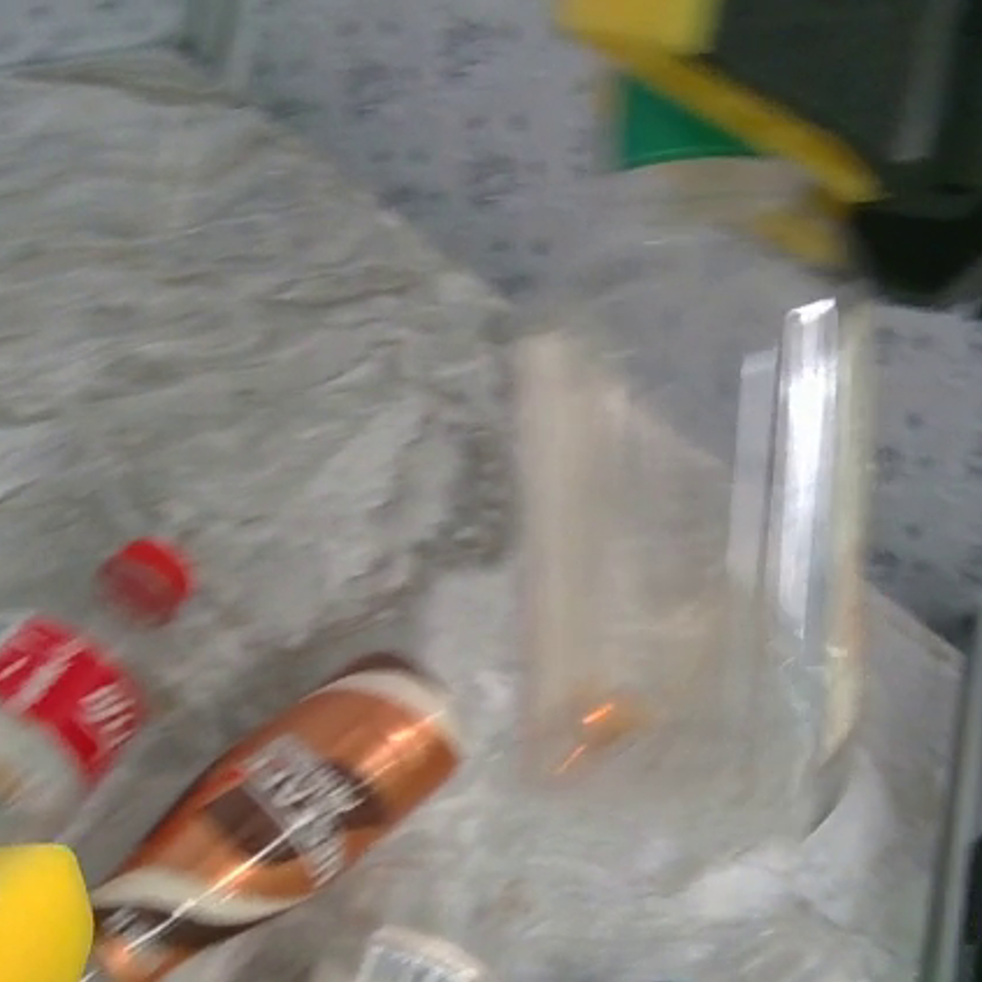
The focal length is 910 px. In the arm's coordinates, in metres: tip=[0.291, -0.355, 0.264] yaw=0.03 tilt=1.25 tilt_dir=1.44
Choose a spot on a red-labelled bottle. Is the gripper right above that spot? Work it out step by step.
Red-labelled bottle: pixel (38, 697)
Spot straight below the gripper: below the picture
Error right in the picture ≈ -0.079 m
Error up in the picture ≈ 0.114 m
Picture right, in the arm's axes = (cos(yaw), sin(yaw)) = (cos(0.03), sin(0.03)) = (1.000, 0.030)
Picture up, in the arm's axes = (-sin(yaw), cos(yaw)) = (-0.030, 1.000)
Move = error right × picture right + error up × picture up = -0.079 × (1.000, 0.030) + 0.114 × (-0.030, 1.000) = (-0.082, 0.112) m
Target = tip + move = (0.291, -0.355) + (-0.082, 0.112) = (0.209, -0.243) m
Length of the move = √((-0.082)² + 0.112²) = 0.139 m
Lined up (within 0.02 m)? 0.139 ≥ 0.02, so no
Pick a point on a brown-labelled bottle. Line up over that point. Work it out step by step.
Brown-labelled bottle: pixel (293, 811)
Spot straight below the gripper: below the picture
Error right in the picture ≈ 0.002 m
Error up in the picture ≈ 0.102 m
Picture right, in the arm's axes = (cos(yaw), sin(yaw)) = (cos(0.03), sin(0.03)) = (1.000, 0.030)
Picture up, in the arm's axes = (-sin(yaw), cos(yaw)) = (-0.030, 1.000)
Move = error right × picture right + error up × picture up = 0.002 × (1.000, 0.030) + 0.102 × (-0.030, 1.000) = (-0.001, 0.102) m
Target = tip + move = (0.291, -0.355) + (-0.001, 0.102) = (0.290, -0.253) m
Length of the move = √((-0.001)² + 0.102²) = 0.102 m
Lined up before moving (within 0.02 m)? 0.102 ≥ 0.02, so no
